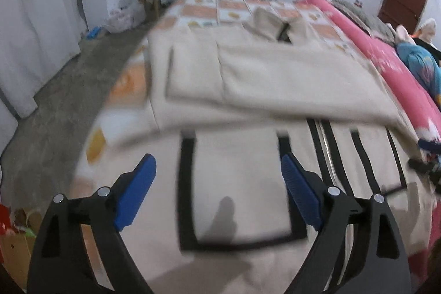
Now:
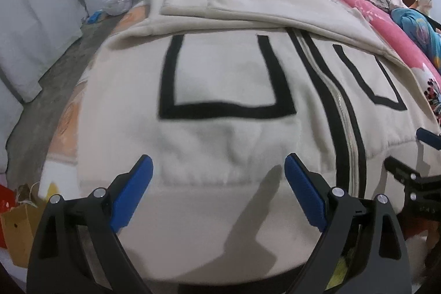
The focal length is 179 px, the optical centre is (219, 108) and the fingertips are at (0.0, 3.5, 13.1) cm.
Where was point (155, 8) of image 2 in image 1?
[159, 82]
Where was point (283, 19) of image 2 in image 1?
[306, 107]
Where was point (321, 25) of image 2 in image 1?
[343, 108]
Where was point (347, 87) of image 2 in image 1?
[358, 186]
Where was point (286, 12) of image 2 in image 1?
[308, 92]
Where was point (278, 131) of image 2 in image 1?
[290, 258]
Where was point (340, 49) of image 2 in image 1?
[357, 136]
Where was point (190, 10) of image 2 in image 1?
[201, 94]
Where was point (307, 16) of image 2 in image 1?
[328, 95]
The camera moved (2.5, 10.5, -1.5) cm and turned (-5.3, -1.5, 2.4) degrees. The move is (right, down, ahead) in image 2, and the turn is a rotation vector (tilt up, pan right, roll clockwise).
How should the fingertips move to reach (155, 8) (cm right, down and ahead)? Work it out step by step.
Same point in image 1: (159, 82)
Lens distortion: too large to triangulate
Depth ≈ 23.9 cm
Right of the camera ≈ -10.1 cm
Down from the camera ≈ -16.0 cm
From the fingertips = (right, down, depth) - fingertips = (-10.1, -16.0, 23.9) - (0.0, 3.5, 13.1) = (-10.1, -19.5, 10.8) cm
Between the fingers? no
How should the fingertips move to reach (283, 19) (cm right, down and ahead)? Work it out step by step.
Same point in image 1: (306, 107)
Lens distortion: too large to triangulate
Depth ≈ 23.1 cm
Right of the camera ≈ 9.7 cm
Down from the camera ≈ -13.4 cm
From the fingertips = (right, down, depth) - fingertips = (9.7, -13.4, 23.1) - (0.0, 3.5, 13.1) = (9.7, -16.9, 10.0) cm
Between the fingers? no
